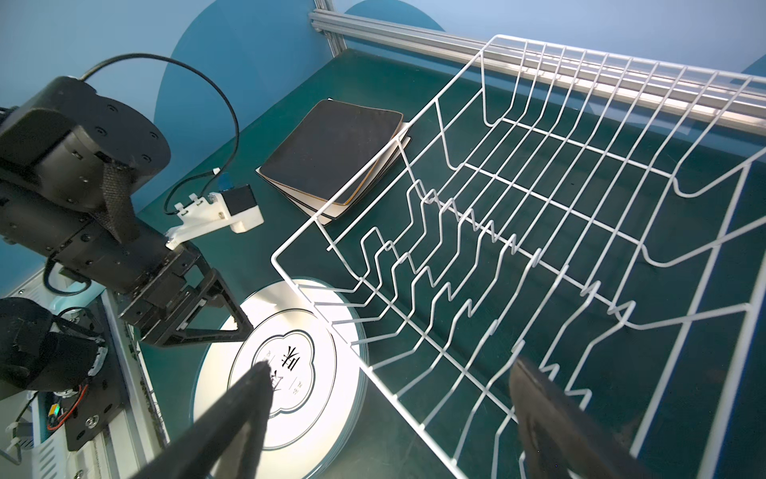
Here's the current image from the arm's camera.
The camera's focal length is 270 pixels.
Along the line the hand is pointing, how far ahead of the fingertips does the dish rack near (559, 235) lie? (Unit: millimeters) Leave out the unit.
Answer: 217
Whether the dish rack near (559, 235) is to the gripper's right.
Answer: yes
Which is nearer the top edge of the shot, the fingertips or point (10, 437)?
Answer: the fingertips
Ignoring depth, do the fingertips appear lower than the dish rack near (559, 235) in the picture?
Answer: yes
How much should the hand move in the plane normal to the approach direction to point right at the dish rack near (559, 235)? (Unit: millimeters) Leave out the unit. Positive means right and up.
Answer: (214, -75)
